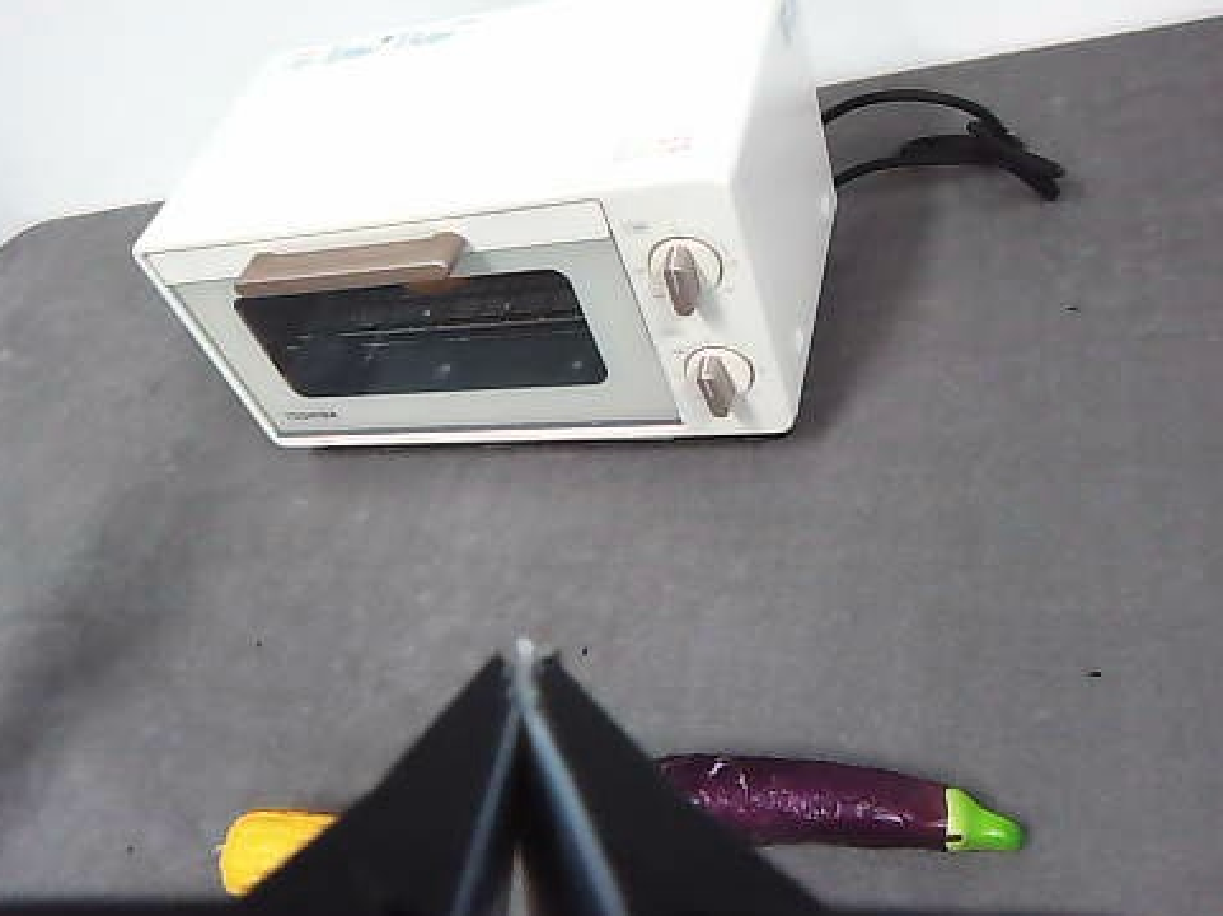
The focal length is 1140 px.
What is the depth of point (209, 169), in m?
0.69
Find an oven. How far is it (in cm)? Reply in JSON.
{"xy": [512, 235], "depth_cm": 57.7}
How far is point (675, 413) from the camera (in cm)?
65.5
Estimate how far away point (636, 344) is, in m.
0.62
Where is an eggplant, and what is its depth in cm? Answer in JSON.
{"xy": [830, 802], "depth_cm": 48.8}
